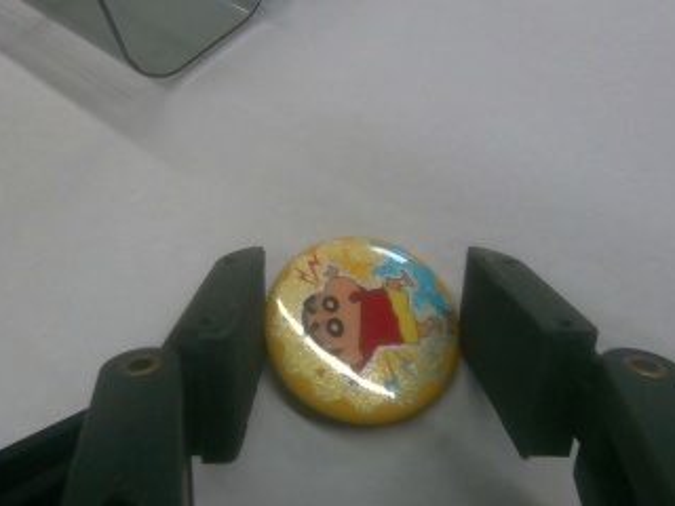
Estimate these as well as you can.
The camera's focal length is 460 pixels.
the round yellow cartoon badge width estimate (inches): 1.7
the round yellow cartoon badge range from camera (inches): 3.9
